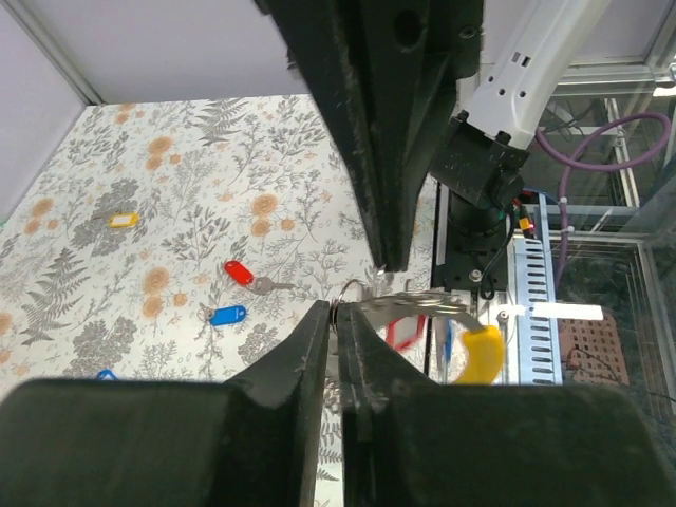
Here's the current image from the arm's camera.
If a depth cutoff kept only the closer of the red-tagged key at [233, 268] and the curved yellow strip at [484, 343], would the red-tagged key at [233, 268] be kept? No
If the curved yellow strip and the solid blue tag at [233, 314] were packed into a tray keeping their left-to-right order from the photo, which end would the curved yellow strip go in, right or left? Right
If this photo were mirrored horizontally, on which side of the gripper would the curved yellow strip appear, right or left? Left
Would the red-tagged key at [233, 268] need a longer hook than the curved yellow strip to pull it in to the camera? Yes
